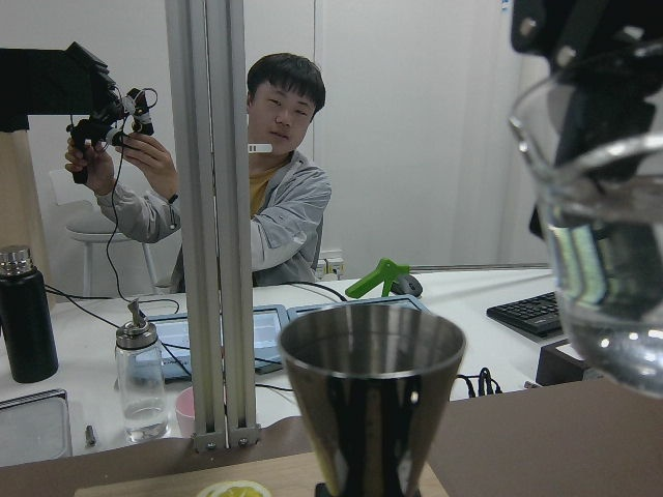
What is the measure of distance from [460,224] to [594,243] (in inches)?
102.20

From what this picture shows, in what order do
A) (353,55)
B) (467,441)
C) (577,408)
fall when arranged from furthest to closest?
(353,55) > (577,408) > (467,441)

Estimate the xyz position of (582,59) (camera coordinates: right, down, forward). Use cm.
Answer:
(10.5, -8.1, 20.2)

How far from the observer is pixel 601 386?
0.640m

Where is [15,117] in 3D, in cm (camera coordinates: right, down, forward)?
(-61.3, -25.9, 92.8)

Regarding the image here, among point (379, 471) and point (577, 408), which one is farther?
point (577, 408)

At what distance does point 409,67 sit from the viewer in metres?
2.432

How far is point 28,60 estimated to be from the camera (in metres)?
0.889

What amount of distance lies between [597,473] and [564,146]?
17.32 inches

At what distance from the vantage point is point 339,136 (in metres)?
2.448

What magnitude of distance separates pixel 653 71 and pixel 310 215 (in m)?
1.103

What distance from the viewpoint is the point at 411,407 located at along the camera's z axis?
0.125m

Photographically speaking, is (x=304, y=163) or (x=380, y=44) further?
(x=380, y=44)

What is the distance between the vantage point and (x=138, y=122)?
1.001 meters

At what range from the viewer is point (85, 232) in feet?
6.142

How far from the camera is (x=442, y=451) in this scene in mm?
516

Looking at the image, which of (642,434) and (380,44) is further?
(380,44)

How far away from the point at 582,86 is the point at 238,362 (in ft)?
1.309

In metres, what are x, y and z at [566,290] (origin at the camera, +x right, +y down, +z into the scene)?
(0.101, 0.017, 0.207)

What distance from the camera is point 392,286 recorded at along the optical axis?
1.175 m

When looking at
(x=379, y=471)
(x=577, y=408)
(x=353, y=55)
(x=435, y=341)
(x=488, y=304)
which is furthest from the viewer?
(x=353, y=55)

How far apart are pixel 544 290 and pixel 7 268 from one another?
117.0cm

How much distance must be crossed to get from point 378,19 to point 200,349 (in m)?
2.239
